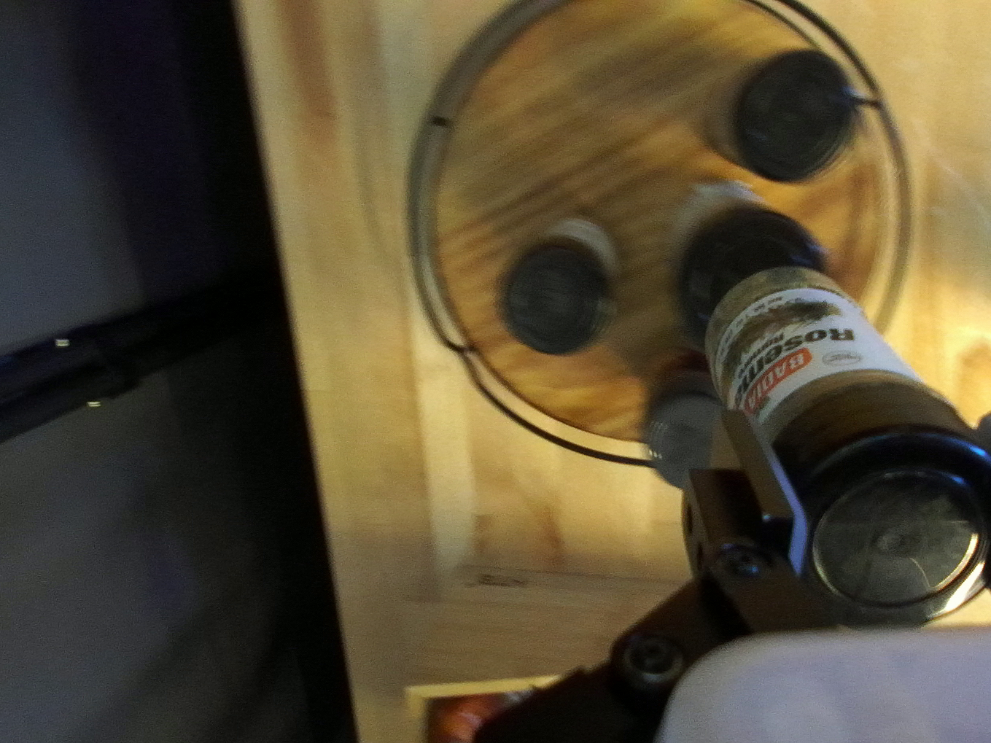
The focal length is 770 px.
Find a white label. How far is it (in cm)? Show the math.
Position in the image: (804, 337)
Edge pixels: (721, 374), (873, 327)
Apparent size = sqrt((873 - 721)**2 + (374 - 327)**2) = 159 px
Real size ~ 4.0 cm
Distance = focal length * real size / apparent size = 770 * 4.0 / 159 = 19.4 cm
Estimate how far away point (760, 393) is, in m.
0.180
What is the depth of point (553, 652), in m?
0.426
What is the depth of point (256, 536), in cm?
69.1
